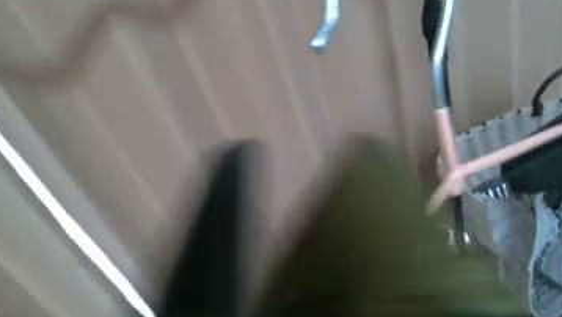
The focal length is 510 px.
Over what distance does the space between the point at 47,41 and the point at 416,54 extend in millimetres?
659

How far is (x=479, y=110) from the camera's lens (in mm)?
1165

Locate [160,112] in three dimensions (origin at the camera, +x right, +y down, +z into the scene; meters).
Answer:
(-0.166, -0.064, 0.699)

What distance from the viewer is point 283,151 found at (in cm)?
89.3

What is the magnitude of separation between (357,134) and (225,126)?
0.977 ft

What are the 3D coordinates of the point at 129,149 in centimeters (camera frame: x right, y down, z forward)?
(-22.2, -1.3, 74.0)

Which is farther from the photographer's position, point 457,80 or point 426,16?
point 457,80

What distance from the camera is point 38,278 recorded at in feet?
2.394

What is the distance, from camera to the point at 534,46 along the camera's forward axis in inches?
46.59

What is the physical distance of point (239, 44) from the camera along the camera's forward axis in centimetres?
75.1

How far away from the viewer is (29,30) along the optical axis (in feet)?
1.960

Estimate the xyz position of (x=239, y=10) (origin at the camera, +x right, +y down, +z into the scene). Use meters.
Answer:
(-0.059, -0.206, 0.716)

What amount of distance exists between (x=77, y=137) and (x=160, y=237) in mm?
239

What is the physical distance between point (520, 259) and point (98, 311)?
660mm

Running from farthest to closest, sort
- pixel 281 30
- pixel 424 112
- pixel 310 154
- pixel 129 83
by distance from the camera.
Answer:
pixel 424 112 > pixel 310 154 > pixel 281 30 > pixel 129 83

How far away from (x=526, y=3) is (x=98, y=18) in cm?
89.8

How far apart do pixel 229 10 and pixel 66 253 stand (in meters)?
0.405

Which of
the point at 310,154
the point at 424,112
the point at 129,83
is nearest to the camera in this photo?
the point at 129,83

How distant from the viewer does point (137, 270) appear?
78.0 cm

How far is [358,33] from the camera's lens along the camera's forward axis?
2.902 feet

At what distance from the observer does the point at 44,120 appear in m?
0.626

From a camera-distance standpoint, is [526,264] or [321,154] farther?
[321,154]

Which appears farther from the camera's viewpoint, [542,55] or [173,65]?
[542,55]
